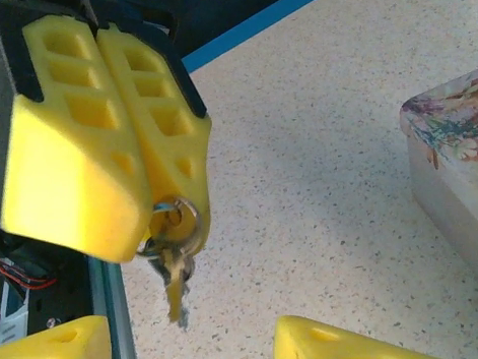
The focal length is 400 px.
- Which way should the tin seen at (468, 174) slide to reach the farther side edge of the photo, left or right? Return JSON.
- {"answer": "left"}
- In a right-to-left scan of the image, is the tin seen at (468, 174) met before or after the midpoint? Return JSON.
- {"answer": "before"}
